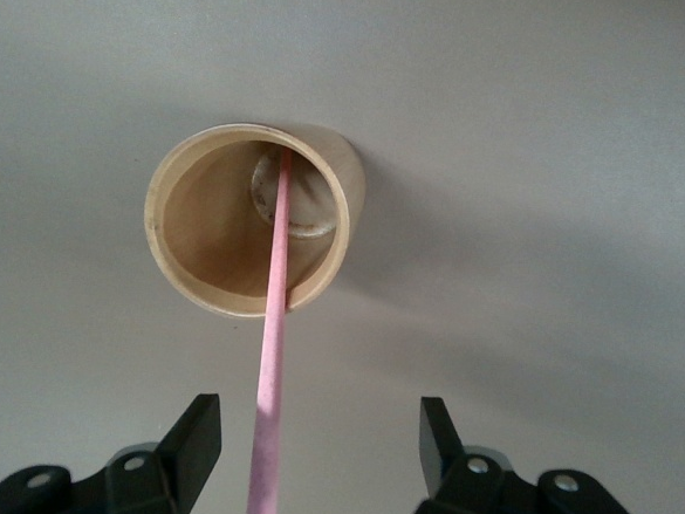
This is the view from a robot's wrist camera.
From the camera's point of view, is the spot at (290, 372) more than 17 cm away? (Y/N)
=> Y
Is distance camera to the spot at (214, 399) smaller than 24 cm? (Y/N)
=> Y
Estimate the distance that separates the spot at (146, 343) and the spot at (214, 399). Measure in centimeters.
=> 22.9 cm
